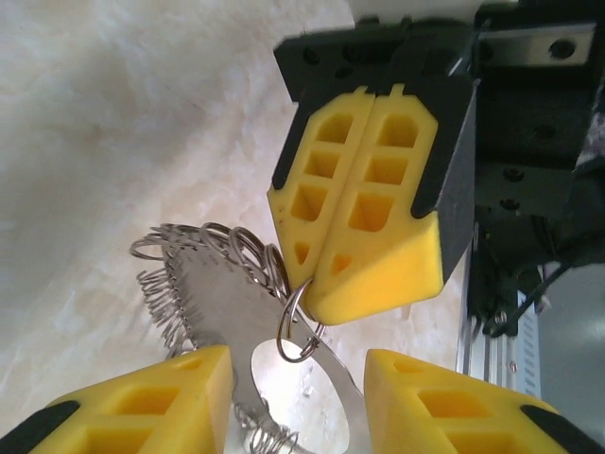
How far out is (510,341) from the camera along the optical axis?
0.401m

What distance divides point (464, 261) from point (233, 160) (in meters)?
0.278

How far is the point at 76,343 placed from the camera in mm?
203

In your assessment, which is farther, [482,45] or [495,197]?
[495,197]

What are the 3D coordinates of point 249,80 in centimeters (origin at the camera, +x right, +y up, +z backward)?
(-4.4, 13.9, -34.6)

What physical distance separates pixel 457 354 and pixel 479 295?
2.93 inches

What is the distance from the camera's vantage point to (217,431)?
8.2 centimetres

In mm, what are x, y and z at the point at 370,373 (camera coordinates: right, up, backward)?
(18, -34, -89)

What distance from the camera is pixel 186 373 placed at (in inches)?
2.99

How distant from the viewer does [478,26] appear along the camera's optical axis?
10.6 cm

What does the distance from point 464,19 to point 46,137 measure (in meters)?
0.244

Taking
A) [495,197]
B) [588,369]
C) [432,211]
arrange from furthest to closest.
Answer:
[588,369]
[495,197]
[432,211]

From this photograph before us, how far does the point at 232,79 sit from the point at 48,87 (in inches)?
5.73

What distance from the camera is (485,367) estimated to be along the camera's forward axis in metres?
0.366

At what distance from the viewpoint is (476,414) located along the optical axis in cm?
6.6

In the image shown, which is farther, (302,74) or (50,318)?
(50,318)

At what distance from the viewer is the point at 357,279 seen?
9.2 cm

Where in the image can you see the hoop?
(203, 284)
